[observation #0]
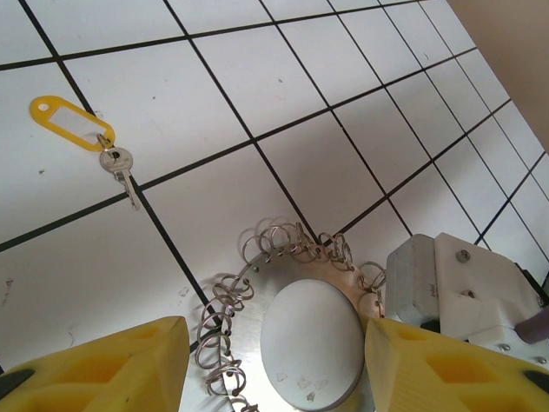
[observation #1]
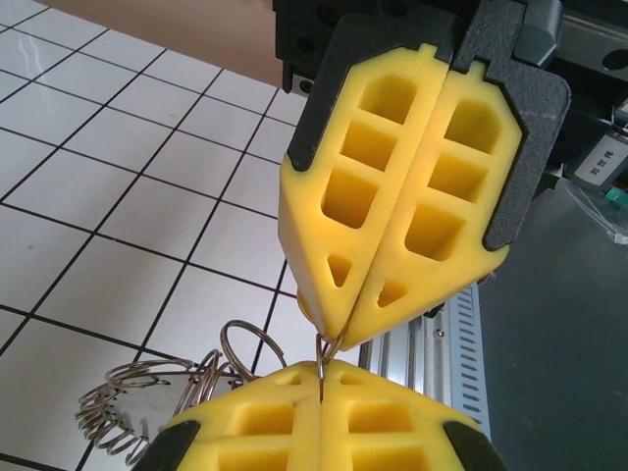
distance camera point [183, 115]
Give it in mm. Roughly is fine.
about 557 millimeters
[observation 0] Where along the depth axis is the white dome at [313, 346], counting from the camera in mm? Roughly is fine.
about 238 millimeters
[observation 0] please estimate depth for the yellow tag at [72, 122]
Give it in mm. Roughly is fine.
about 209 millimeters
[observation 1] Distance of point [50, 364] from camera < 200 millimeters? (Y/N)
N
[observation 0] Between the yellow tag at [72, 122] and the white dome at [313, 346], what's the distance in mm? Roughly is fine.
about 214 millimeters
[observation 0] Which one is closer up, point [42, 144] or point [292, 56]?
point [42, 144]
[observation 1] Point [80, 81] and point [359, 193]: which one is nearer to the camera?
point [359, 193]
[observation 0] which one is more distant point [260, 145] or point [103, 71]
point [260, 145]
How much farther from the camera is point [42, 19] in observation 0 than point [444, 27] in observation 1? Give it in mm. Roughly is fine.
138 millimeters
